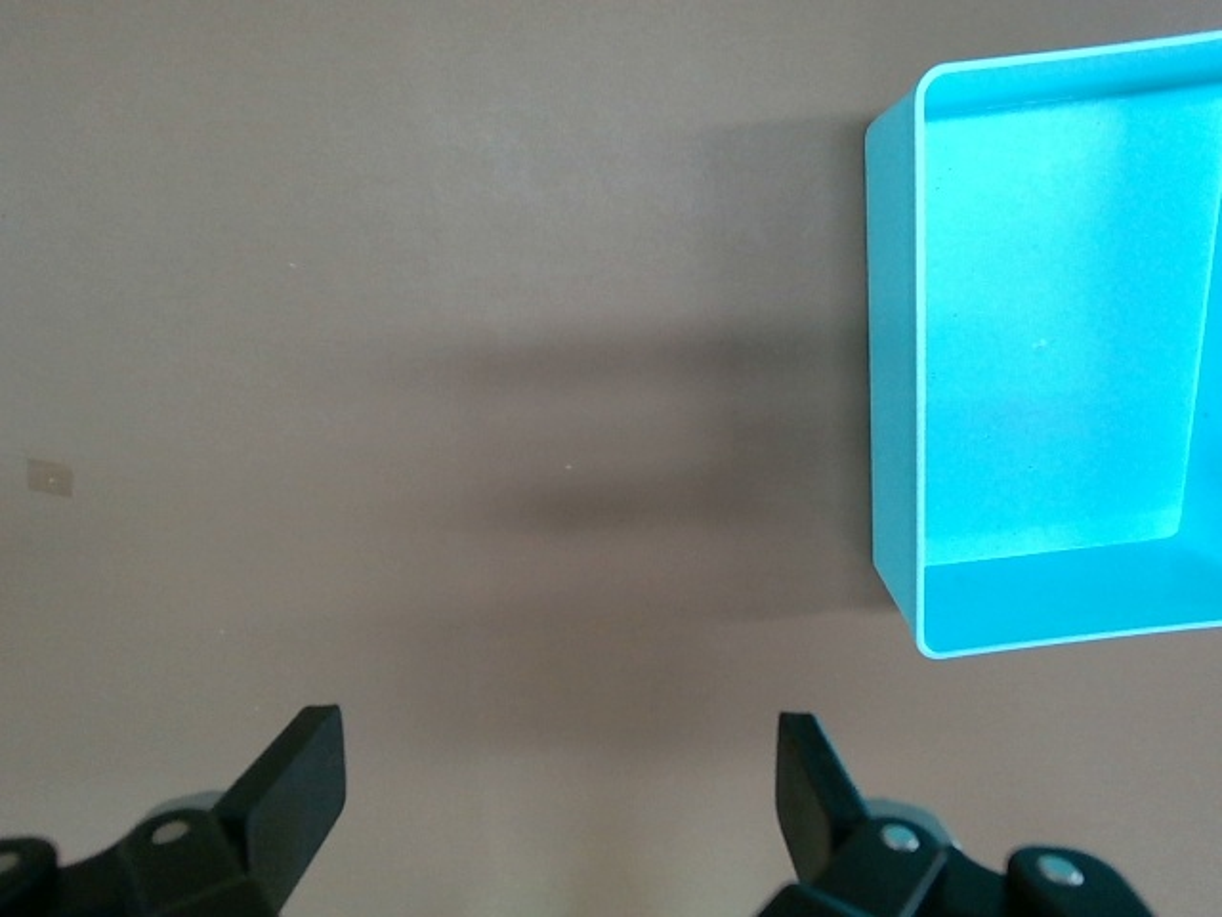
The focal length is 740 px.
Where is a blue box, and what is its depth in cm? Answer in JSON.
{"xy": [1045, 186], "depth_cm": 45.4}
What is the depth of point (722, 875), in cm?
60.5
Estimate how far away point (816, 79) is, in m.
0.436
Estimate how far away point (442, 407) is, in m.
0.489
